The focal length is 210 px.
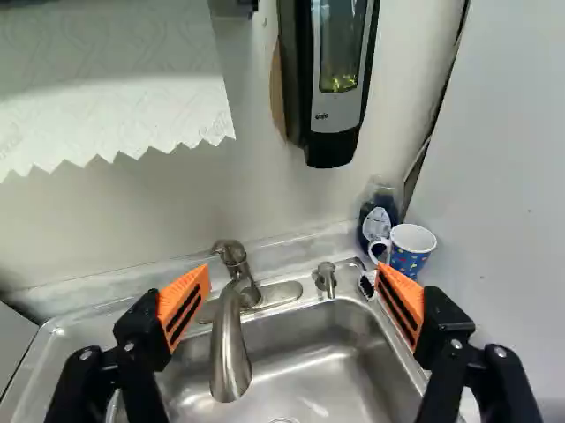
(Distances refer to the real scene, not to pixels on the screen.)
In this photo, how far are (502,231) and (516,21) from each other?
278 mm

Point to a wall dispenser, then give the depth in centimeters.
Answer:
[335,88], 28.6 centimeters

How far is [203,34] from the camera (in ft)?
0.518

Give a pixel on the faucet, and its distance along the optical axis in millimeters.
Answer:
(230, 340), 256 millimeters

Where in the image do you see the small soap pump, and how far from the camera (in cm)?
(327, 279), 48.4 cm

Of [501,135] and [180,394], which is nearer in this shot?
[501,135]

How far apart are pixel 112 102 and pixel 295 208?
39.1cm

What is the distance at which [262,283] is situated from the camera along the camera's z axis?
21.52 inches

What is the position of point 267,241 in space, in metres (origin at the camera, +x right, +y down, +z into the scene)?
(-0.062, 0.055, 0.544)

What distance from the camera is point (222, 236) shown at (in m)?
0.511

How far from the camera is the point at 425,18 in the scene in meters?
0.327

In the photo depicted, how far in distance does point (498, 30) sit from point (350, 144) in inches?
9.25

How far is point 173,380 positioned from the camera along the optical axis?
0.494 metres

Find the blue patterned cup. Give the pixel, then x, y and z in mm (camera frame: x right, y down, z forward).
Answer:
(412, 256), at (247, 75, 424)

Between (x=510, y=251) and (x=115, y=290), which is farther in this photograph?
(x=115, y=290)

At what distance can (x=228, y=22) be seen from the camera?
284 mm

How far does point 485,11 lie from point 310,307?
23.31 inches

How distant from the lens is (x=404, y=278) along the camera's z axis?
0.154m

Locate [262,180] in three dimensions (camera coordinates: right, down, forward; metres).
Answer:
(-0.061, -0.085, 0.448)

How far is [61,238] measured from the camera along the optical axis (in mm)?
412

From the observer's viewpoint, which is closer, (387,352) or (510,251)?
(510,251)
